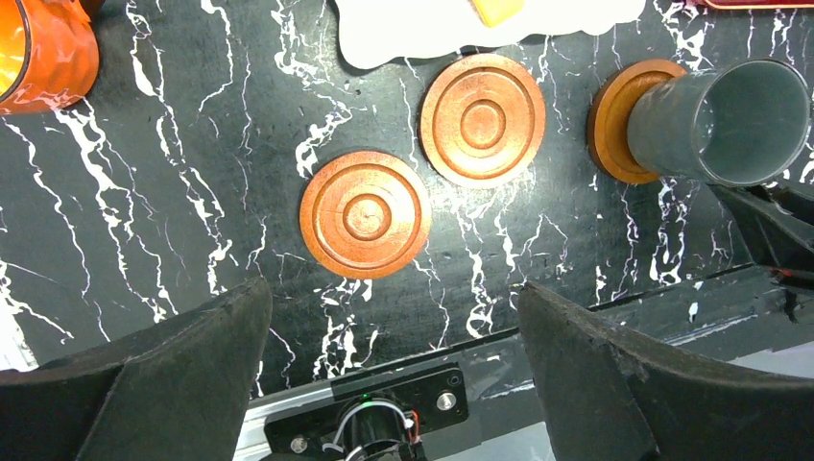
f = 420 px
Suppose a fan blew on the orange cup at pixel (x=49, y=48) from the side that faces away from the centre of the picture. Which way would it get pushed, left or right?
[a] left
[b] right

b

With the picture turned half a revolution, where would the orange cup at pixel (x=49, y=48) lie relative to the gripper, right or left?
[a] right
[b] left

a

